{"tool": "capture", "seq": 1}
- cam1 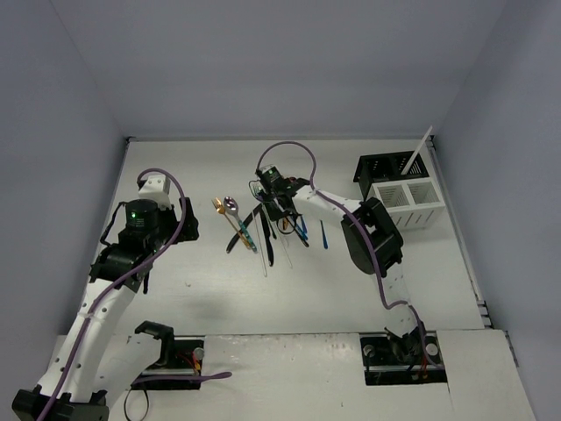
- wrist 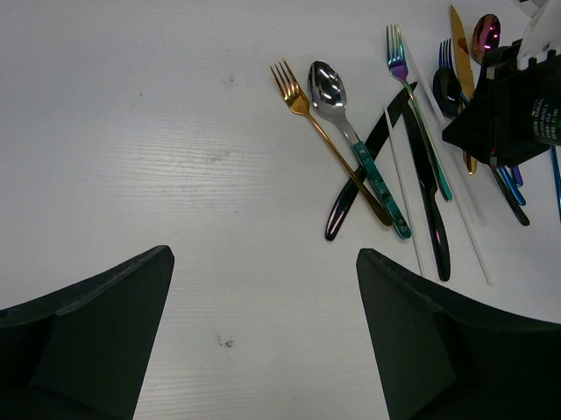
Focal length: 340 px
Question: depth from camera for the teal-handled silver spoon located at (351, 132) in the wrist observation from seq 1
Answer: Approximately 0.372m.

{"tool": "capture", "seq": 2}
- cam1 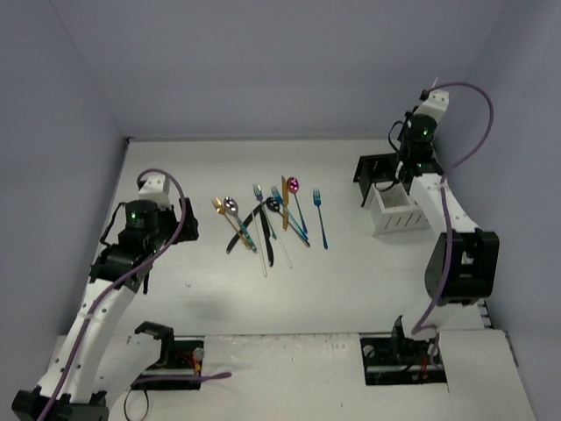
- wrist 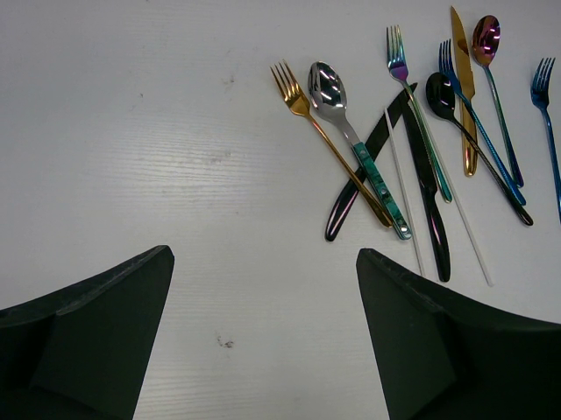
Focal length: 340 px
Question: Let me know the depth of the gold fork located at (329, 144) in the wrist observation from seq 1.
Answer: Approximately 0.370m.

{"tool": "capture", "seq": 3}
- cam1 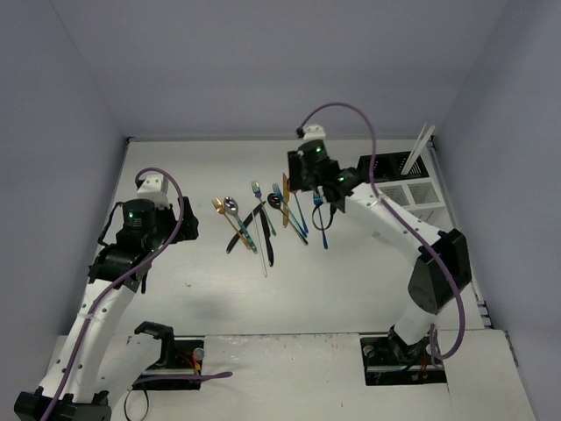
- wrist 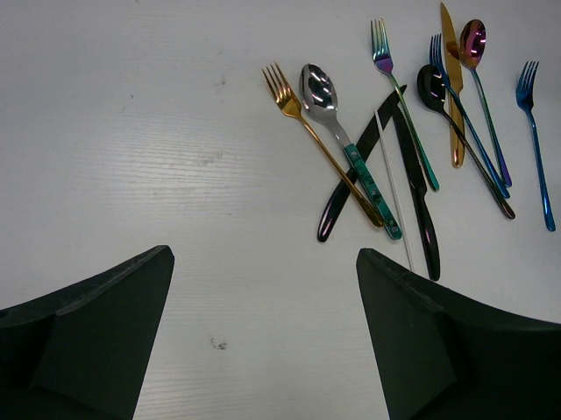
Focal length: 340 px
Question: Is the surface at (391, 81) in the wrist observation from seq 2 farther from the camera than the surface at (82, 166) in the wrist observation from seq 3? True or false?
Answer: True.

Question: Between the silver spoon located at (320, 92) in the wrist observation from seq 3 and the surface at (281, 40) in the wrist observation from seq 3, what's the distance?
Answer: Approximately 0.082m.

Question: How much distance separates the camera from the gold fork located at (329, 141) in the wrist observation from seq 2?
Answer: Approximately 0.369m.

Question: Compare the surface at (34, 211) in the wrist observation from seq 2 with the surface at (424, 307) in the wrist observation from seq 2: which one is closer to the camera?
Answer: The surface at (424, 307) in the wrist observation from seq 2.

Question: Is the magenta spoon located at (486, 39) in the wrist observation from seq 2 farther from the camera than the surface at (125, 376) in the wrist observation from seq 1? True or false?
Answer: True.

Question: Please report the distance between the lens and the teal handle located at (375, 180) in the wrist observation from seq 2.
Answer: Approximately 0.360m.

